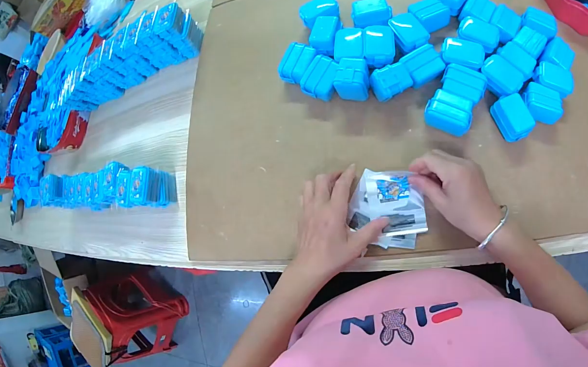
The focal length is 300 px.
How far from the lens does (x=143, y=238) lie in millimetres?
541

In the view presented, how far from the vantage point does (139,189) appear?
43.8 centimetres

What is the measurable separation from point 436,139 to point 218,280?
1.191 m

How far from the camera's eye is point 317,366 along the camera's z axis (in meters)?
0.223

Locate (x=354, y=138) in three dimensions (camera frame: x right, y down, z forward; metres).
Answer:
(0.083, -0.063, 0.406)

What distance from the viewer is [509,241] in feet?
0.864

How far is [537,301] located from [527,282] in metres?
0.032

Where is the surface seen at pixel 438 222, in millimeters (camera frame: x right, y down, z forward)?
(185, 50, 350)

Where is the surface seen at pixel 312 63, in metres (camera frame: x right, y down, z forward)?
(0.019, -0.171, 0.403)

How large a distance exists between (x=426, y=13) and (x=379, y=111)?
17.2cm

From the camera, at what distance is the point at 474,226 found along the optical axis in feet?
0.937

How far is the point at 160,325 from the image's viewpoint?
1.188m

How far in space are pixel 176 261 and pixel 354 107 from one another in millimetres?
400

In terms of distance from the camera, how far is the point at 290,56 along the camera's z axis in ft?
1.377

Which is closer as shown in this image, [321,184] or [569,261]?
[321,184]

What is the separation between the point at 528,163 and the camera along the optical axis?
316 millimetres

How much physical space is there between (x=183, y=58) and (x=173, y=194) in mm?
273

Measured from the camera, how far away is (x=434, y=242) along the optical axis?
0.353 metres

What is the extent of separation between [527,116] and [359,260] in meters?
0.299
